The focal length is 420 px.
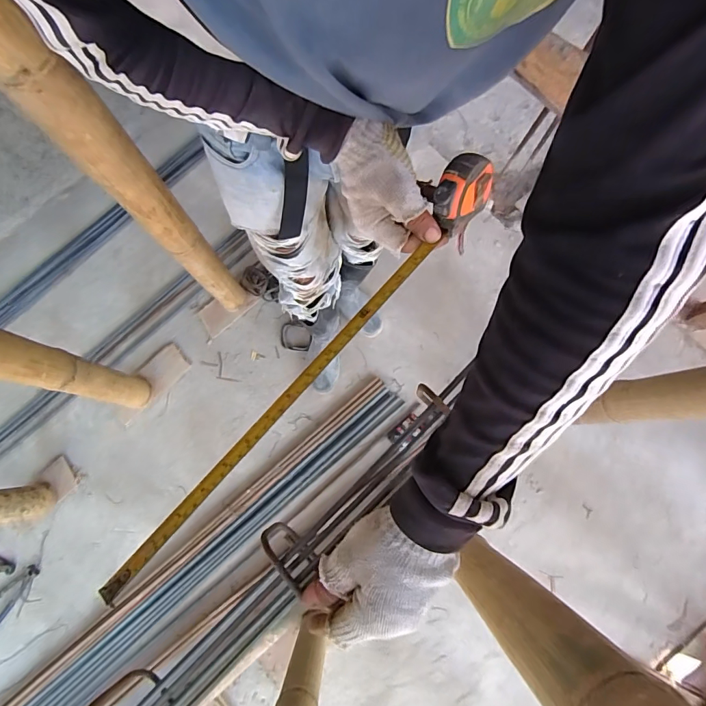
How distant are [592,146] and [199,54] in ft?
0.936

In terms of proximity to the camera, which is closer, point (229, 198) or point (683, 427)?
point (229, 198)

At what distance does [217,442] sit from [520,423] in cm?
113.1

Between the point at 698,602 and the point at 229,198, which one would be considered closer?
the point at 229,198

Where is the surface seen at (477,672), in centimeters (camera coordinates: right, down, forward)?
(31.7, 83.9, 116.4)

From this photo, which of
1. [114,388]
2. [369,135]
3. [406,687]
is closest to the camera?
[369,135]

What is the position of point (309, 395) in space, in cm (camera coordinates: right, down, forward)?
(-14.2, 12.9, 129.3)

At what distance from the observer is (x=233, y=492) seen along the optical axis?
1216 mm

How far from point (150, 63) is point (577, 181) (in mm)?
310

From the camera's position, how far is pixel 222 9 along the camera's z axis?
22.9 centimetres

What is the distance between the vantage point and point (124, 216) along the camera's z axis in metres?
1.343

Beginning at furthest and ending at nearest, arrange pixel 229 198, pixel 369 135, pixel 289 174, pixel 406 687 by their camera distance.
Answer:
pixel 406 687 > pixel 229 198 > pixel 289 174 > pixel 369 135

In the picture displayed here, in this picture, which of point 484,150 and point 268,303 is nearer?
point 268,303

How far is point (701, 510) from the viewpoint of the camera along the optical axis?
1.350 m

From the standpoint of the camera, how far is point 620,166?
19.7 cm

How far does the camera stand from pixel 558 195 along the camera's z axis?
0.236m

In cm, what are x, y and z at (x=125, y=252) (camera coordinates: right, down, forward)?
(-76.7, -33.9, 134.3)

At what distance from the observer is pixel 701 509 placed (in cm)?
135.1

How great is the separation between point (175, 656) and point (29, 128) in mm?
1564

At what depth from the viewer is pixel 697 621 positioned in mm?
1244

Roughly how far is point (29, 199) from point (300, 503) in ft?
4.284

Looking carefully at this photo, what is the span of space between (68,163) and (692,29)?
1.671 m

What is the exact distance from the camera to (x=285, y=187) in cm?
56.2
